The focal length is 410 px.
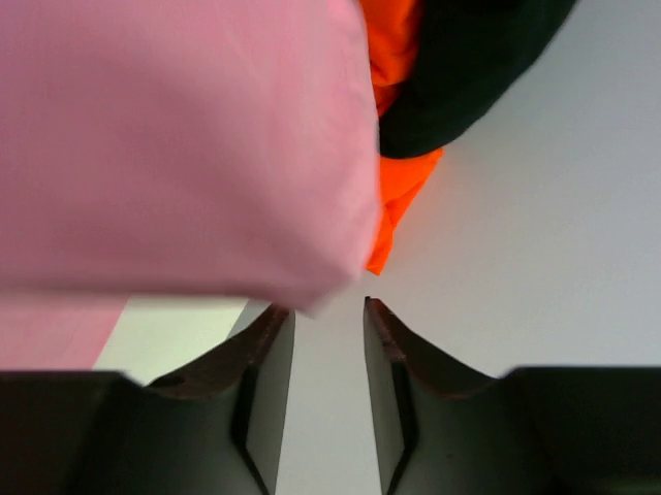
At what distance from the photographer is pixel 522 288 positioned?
1.099ft

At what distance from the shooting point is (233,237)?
0.531 feet

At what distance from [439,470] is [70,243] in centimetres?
14.6

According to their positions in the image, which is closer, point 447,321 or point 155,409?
point 155,409

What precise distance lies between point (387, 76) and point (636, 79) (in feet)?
0.706

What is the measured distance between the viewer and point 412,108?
0.223 m

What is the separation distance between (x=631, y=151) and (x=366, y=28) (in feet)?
0.756

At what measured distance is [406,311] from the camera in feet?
1.231

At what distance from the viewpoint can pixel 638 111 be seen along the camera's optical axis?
0.301 metres

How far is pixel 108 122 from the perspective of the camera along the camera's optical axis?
141 millimetres

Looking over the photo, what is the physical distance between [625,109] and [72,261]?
373 millimetres

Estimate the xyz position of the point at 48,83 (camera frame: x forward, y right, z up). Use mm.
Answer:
(135, -94, 55)

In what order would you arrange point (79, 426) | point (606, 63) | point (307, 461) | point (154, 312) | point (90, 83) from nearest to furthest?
point (79, 426), point (90, 83), point (154, 312), point (606, 63), point (307, 461)

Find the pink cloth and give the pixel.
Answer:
(176, 135)

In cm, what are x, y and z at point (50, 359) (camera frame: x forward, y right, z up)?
(21.7, -14.9, -6.1)

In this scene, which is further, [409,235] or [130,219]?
[409,235]

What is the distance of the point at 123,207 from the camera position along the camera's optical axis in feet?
0.480

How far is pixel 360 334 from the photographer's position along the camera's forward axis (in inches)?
15.47
